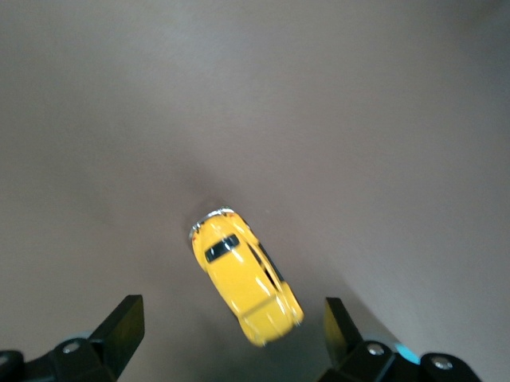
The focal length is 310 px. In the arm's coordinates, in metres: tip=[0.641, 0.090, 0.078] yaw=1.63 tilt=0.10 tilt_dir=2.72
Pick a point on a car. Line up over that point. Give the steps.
Car: at (243, 279)
Going straight down, the gripper lands at: (237, 274)
Error right in the image: about 0.004 m
Error up in the image: about -0.003 m
Image right, in the arm's axes = (cos(yaw), sin(yaw)) = (cos(1.63), sin(1.63)) = (-0.059, 0.998)
Image up, in the arm's axes = (-sin(yaw), cos(yaw)) = (-0.998, -0.059)
Move = error right * image right + error up * image up = 0.004 * (-0.059, 0.998) + (-0.003) * (-0.998, -0.059) = (0.003, 0.004) m
Target = tip + move = (0.641, 0.090) + (0.003, 0.004) = (0.644, 0.094) m
Distance to move = sqrt(0.003^2 + 0.004^2) = 0.005 m
Lined up to begin with (within 0.02 m)? 0.005 < 0.02, so yes
